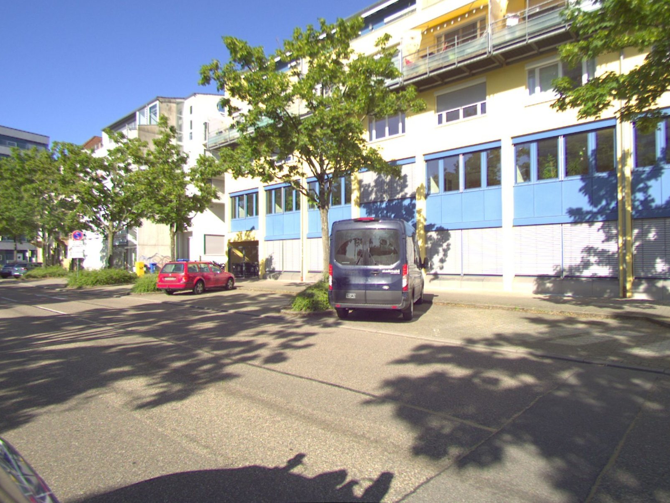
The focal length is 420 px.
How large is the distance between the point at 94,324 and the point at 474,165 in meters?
18.9

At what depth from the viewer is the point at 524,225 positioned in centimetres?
1635

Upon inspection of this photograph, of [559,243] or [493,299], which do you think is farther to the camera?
[559,243]

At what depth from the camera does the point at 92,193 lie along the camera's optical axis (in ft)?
79.5

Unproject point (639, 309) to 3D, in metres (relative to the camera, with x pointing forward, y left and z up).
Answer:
(10.99, -8.09, -1.50)

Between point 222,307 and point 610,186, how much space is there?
14.2 metres

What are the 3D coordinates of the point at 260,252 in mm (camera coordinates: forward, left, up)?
(27413, 4858, -72)

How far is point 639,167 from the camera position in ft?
45.7

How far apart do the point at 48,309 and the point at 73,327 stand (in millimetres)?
5174

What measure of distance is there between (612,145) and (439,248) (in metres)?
7.51

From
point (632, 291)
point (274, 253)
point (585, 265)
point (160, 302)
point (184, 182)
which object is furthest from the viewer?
point (274, 253)

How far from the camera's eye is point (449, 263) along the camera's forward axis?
18550 millimetres

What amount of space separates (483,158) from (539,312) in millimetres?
8246

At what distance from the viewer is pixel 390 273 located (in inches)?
379

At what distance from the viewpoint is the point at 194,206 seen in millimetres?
21256

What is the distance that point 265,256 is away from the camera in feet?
89.6

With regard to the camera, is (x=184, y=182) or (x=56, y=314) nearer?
(x=56, y=314)

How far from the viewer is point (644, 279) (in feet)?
45.4

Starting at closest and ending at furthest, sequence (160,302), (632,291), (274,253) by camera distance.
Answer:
(632,291), (160,302), (274,253)

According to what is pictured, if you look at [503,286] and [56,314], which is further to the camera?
[503,286]

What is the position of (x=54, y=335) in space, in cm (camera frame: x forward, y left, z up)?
(888, 589, -172)

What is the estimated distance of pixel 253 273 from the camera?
28.1 metres

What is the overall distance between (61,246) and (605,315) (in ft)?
203
